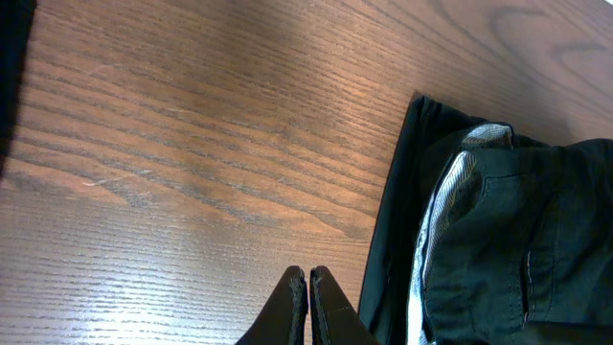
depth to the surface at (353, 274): 25.9 centimeters.
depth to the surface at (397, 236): 27.3 centimeters.
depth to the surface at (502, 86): 33.2 centimeters.
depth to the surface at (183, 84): 21.8 centimeters.
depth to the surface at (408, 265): 26.8 centimeters.
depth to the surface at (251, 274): 23.0 centimeters.
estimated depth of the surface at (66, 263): 19.0 centimeters.
